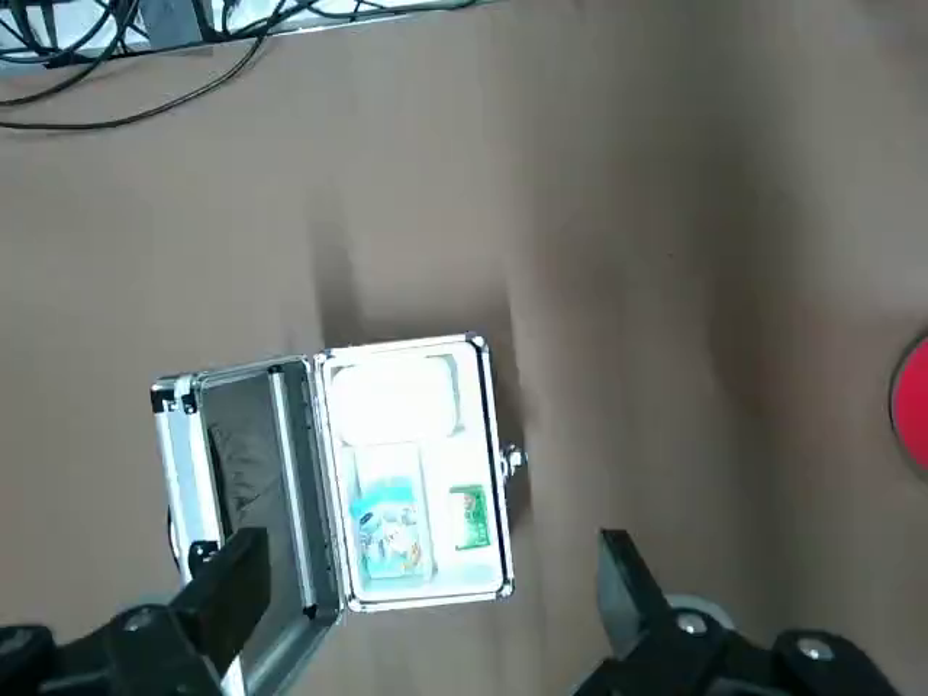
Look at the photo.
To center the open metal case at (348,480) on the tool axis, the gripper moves 113 mm left and 120 mm down.
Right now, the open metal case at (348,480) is 411 mm from the gripper tips.
